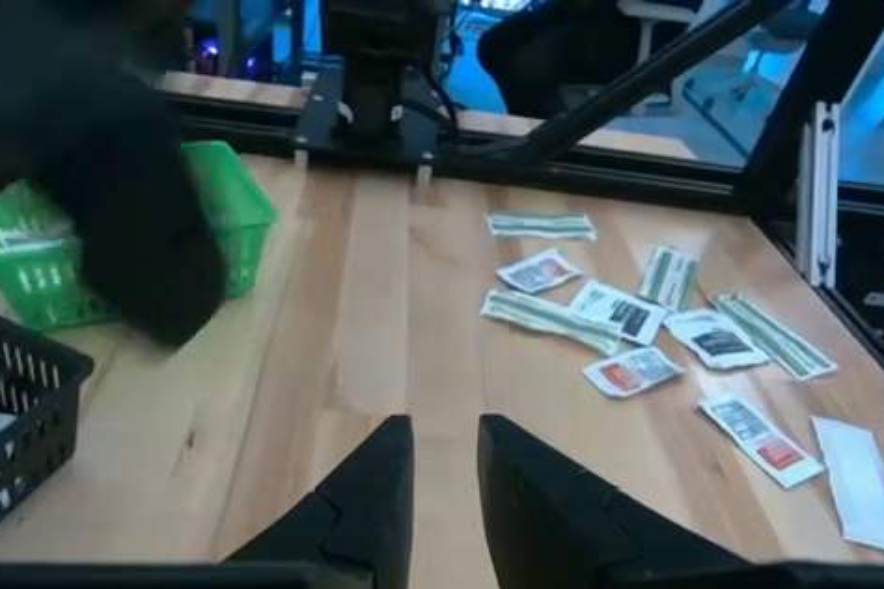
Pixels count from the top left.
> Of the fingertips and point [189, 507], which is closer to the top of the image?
the fingertips
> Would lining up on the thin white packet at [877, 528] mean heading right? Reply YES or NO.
YES
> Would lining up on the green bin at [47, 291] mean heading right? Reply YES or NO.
NO
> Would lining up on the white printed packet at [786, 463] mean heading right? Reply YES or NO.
YES
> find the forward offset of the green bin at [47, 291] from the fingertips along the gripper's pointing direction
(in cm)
20.6 cm
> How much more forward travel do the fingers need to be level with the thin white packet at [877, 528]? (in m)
0.150 m
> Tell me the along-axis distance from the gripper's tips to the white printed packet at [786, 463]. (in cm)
18.6 cm
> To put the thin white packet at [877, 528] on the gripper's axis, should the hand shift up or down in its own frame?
down
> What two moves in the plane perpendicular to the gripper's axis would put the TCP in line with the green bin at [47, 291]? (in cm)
left 19.1 cm and down 2.7 cm
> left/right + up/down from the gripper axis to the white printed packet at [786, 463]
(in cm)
right 20.1 cm and down 11.7 cm
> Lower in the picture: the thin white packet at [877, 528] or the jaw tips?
the thin white packet at [877, 528]
